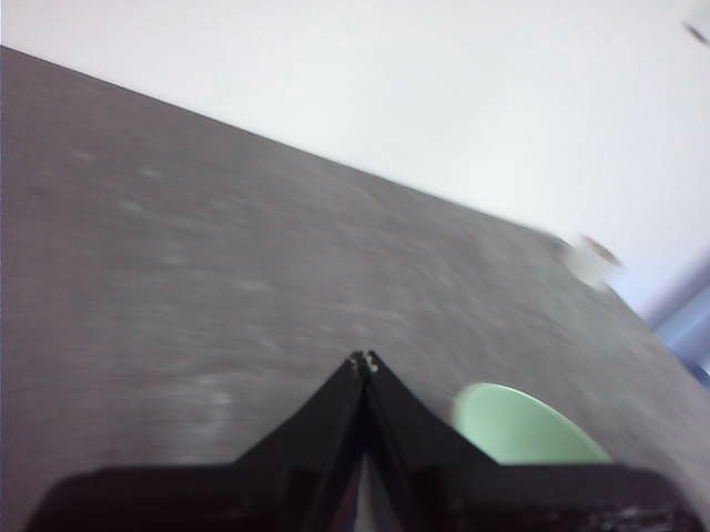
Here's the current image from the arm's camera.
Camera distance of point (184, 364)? 39.1cm.
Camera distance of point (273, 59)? 72.6cm.
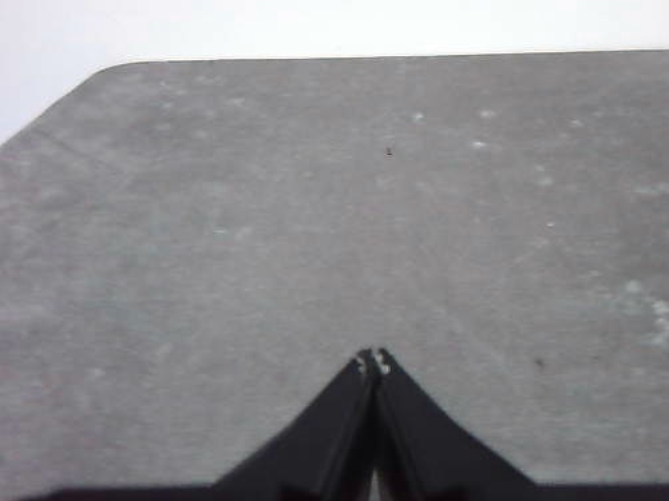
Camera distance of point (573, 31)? 72.6cm.
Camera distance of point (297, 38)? 74.2cm.
